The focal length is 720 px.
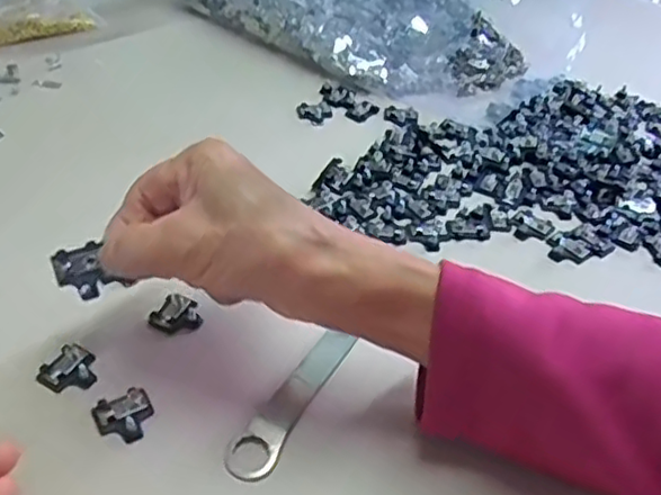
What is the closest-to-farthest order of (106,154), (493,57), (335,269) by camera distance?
(335,269) → (106,154) → (493,57)

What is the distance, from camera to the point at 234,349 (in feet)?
1.147

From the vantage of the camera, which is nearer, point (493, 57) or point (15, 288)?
point (15, 288)

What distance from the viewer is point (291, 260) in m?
0.272

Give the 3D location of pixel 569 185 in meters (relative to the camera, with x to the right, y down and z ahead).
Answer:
(0.153, -0.040, 0.461)

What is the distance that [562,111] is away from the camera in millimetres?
525

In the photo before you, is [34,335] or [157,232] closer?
[157,232]

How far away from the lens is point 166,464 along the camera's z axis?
302 millimetres

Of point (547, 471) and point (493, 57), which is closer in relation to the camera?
point (547, 471)

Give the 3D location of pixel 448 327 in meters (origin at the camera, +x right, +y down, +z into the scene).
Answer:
(0.046, 0.031, 0.279)

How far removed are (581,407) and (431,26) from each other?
421 millimetres

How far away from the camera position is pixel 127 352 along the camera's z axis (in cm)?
34.1

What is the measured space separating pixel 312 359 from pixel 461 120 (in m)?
0.238

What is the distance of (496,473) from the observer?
0.305 m

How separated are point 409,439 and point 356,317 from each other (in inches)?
2.84

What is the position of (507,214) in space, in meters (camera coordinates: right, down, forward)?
(0.108, -0.020, 0.441)

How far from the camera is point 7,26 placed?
54.6cm

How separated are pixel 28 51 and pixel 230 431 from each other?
37.8 centimetres

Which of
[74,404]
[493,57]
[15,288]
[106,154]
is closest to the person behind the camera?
[74,404]

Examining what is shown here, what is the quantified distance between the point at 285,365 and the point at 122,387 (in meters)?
0.076

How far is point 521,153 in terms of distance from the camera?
1.567 ft

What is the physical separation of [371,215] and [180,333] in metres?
0.139

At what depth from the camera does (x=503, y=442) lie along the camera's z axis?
0.976 ft
